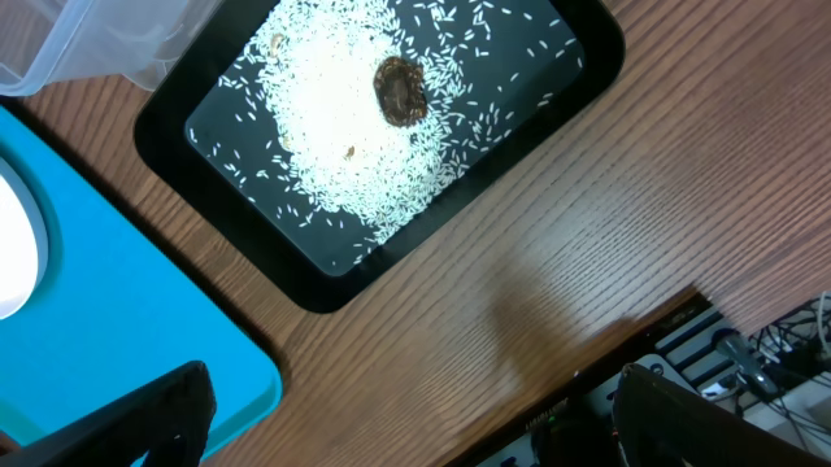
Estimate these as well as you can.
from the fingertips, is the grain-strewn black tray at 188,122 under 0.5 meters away Yes
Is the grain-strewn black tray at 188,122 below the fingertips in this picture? No
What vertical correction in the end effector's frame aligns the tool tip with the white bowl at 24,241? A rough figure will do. Down: 8 centimeters
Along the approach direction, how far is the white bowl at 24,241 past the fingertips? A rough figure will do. 24 centimeters
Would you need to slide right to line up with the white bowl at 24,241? No
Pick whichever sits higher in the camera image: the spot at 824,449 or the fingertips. The fingertips
